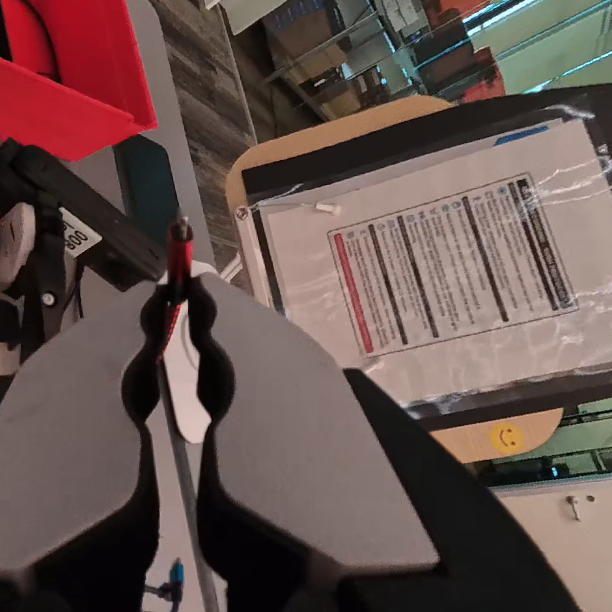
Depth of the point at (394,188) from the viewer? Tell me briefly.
The distance between the lens and the point at (394,188) is 53.3 centimetres.
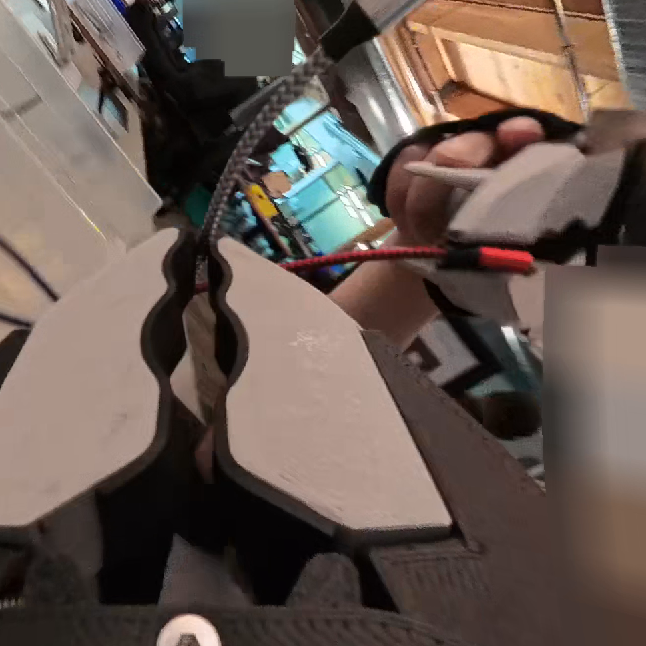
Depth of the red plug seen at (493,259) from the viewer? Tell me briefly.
The distance between the lens and the red plug seen at (493,259) is 16.7 centimetres.
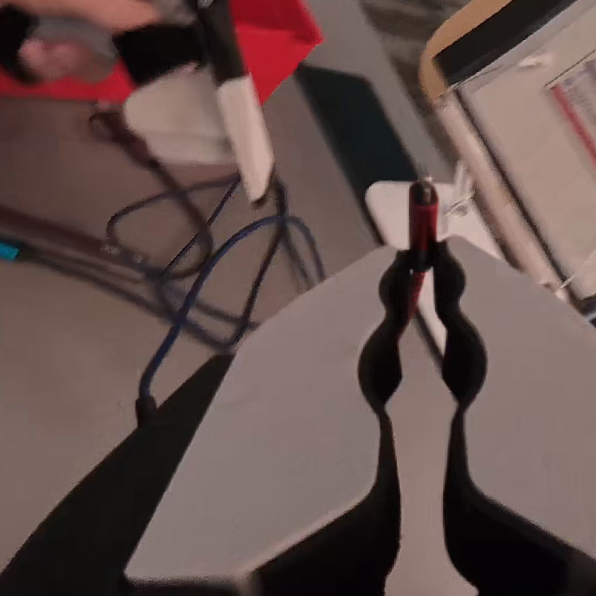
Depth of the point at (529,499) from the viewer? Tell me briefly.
The distance between the lens and the point at (529,499) is 6.8 centimetres.
